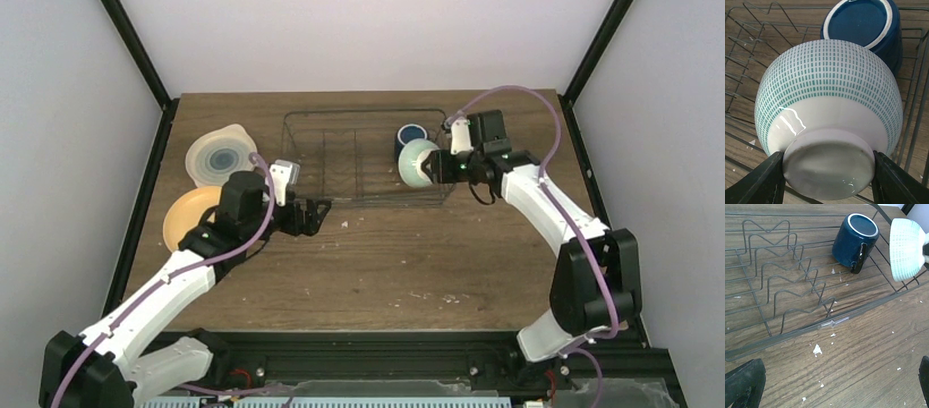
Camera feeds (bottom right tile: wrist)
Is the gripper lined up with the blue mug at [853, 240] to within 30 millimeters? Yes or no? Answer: no
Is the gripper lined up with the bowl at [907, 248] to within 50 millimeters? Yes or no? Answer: no
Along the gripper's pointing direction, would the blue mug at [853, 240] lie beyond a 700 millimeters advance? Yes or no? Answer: no
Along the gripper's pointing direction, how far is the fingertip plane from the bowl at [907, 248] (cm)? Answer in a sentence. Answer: Ignoring sideways offset, the bowl at [907, 248] is ahead of the fingertips along the approach axis by 20 centimeters.
